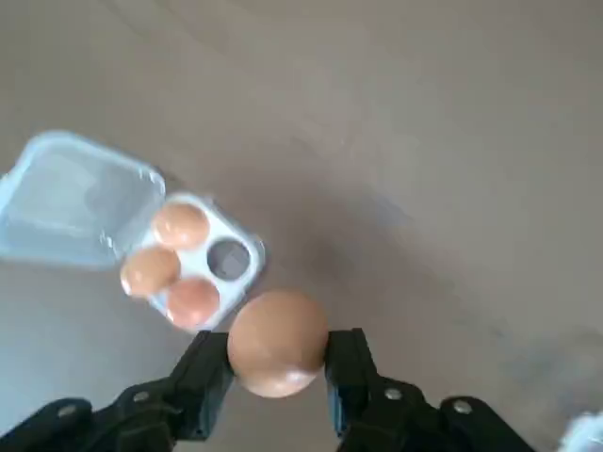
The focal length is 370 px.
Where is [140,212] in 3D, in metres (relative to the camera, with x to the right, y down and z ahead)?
(-0.146, -0.016, 0.324)

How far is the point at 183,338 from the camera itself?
370 mm

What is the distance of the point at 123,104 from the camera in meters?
0.347

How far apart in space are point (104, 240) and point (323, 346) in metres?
0.273

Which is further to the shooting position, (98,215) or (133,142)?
(133,142)

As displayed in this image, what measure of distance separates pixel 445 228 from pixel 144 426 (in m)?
0.289

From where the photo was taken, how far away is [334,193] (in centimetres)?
33.0

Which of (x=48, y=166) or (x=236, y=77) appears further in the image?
(x=236, y=77)

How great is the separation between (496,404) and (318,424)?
0.554ft

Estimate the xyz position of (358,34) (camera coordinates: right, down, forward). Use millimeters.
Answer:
(46, -167, 310)

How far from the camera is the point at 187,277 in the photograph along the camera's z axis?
32.8 cm

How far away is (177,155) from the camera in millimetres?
347

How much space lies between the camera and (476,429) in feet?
0.275

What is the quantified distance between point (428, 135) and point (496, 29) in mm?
97

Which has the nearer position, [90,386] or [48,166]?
[48,166]

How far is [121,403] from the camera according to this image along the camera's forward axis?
9.5cm

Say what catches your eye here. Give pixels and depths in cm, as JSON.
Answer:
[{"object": "brown-orange egg", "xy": [278, 342], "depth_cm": 12.3}]

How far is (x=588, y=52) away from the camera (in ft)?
0.941
